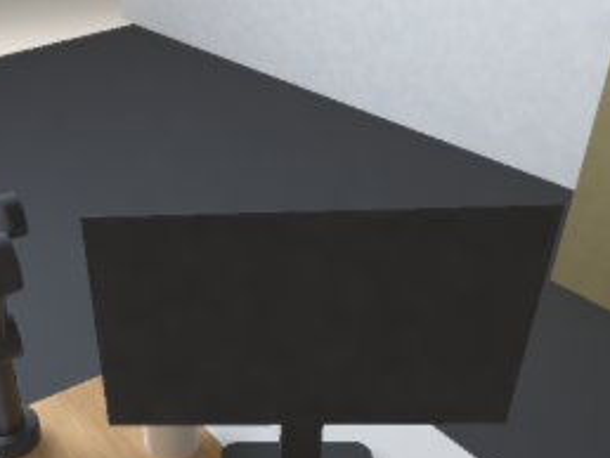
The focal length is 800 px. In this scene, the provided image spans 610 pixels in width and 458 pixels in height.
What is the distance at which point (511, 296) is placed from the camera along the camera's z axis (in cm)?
96.7

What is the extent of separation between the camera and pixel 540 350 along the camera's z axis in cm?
279.1

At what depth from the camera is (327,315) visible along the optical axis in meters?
0.957

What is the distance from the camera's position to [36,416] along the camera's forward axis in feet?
3.785

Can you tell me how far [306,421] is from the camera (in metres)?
1.042

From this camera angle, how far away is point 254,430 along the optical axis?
1.208m
